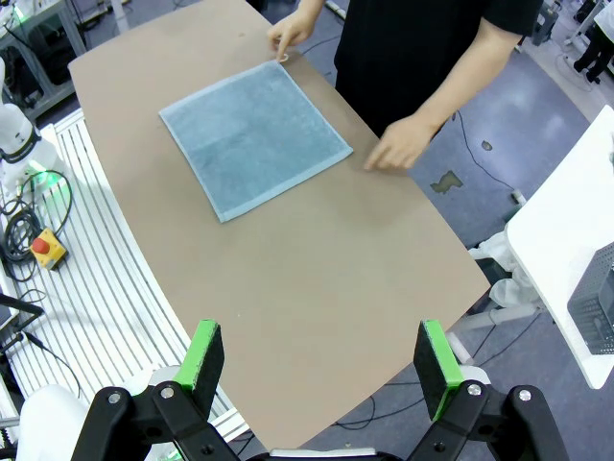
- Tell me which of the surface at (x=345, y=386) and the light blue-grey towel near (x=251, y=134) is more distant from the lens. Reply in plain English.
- I think the light blue-grey towel near (x=251, y=134).
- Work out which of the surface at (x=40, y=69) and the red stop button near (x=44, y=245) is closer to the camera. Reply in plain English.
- The red stop button near (x=44, y=245), by the look of it.
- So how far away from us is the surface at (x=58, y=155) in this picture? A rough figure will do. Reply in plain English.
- It's 83 cm away.
